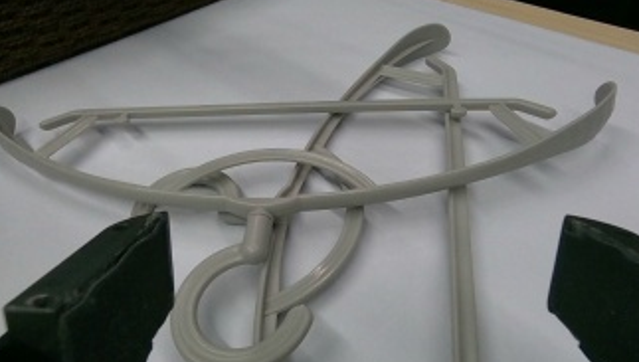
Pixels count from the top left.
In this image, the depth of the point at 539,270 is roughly 212 millimeters.
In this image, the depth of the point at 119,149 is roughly 303 millimeters.
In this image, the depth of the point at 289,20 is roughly 440 millimeters.
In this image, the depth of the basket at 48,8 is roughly 375 millimeters.
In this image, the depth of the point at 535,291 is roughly 204 millimeters.
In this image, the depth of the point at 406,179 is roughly 265 millimeters.
